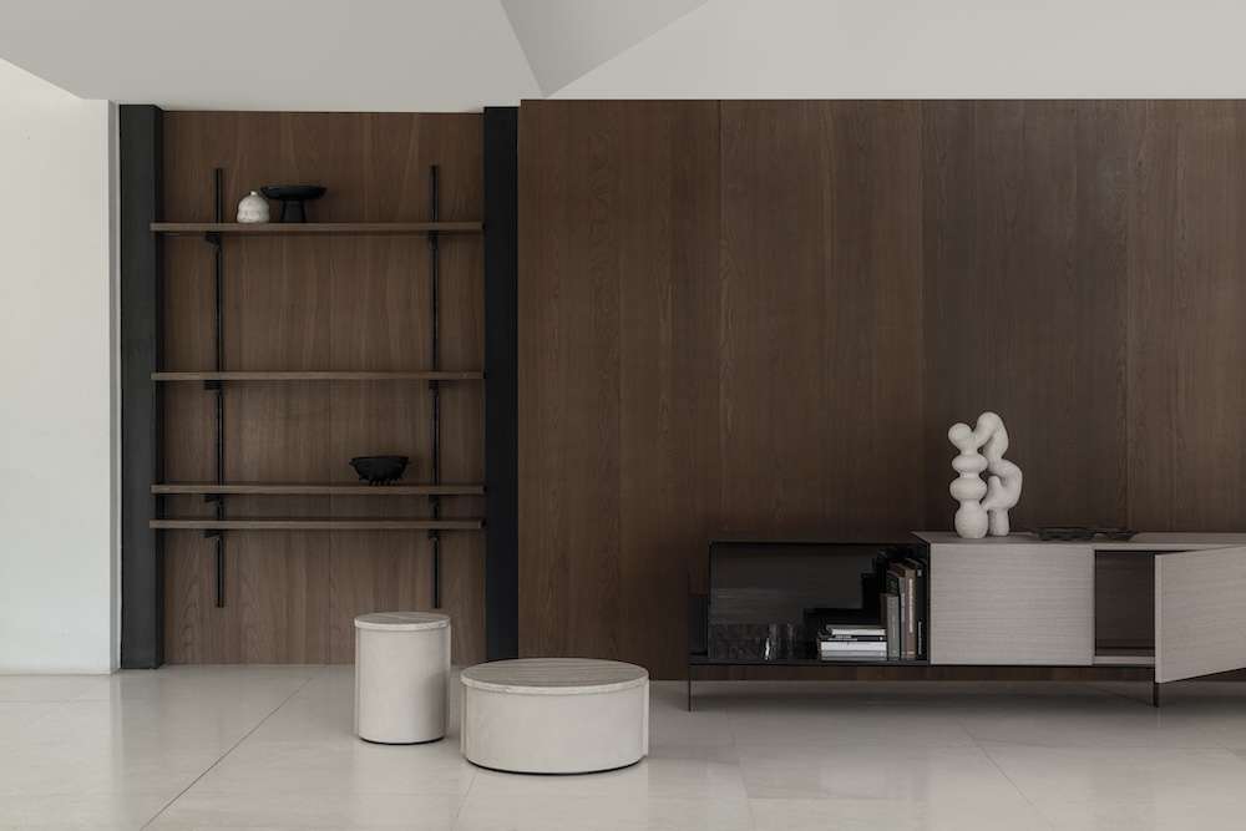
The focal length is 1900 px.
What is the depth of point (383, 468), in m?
8.483
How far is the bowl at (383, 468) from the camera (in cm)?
854.5
